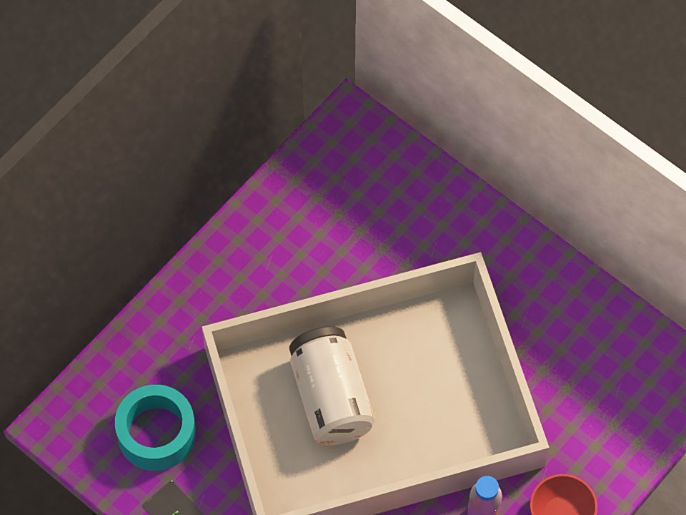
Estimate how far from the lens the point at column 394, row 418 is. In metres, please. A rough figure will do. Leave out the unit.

3.3

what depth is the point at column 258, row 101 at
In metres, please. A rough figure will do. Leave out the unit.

3.6

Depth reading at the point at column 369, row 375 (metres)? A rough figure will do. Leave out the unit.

3.4

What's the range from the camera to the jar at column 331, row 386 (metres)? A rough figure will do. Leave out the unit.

3.3

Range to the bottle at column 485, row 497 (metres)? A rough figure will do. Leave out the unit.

3.2

